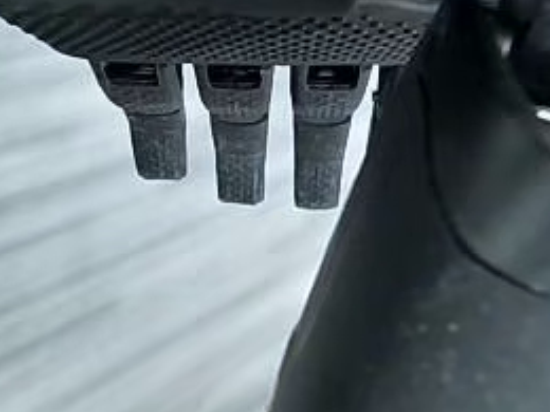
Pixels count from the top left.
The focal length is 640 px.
If you measured straight from the point at (483, 364) to the point at (199, 254) with a ruler, what would you get?
Looks like 817 millimeters.
Work out how much farther the point at (60, 144) lies from the camera than the point at (153, 68) does.
Close to 587 millimeters.
Camera-wise, the point at (360, 231) or the point at (159, 201), which is closer?
The point at (360, 231) sits closer.
In this picture, how far from the camera is the point at (483, 364)?
Estimated at 59 millimeters.
So how far away from us is the point at (199, 254) in this picture?
Estimated at 866 millimeters.
the depth at the point at (53, 216)?
It's roughly 716 millimeters from the lens.
Kindly provide the distance between the point at (153, 68) and the point at (60, 144).
626 millimeters or so.
how far is it the point at (360, 231) to the point at (159, 201)
About 766 millimeters.
